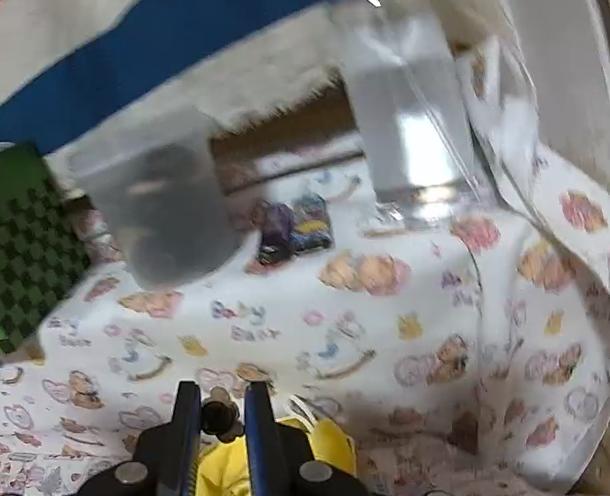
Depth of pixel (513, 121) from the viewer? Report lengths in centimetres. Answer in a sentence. It's about 21.1 cm away.
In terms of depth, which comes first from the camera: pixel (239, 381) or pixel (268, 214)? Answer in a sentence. Pretty sure it's pixel (239, 381).
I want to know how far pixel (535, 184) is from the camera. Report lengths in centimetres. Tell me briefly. Around 21.5 cm.
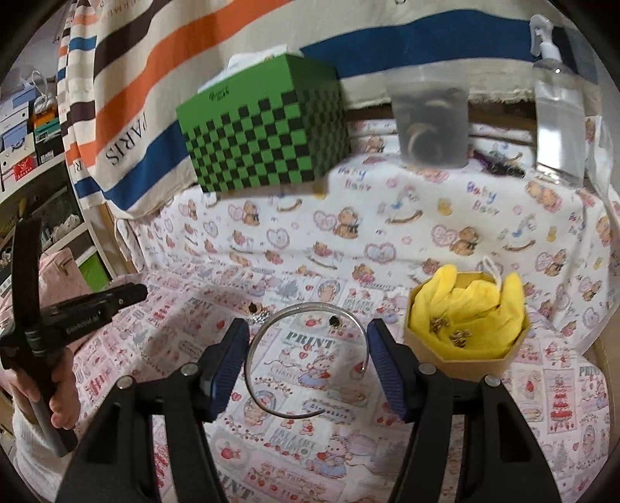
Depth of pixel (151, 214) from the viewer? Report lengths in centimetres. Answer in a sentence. It's about 43.8 cm away.
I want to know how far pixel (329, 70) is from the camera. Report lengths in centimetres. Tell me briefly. Around 22.3 cm.
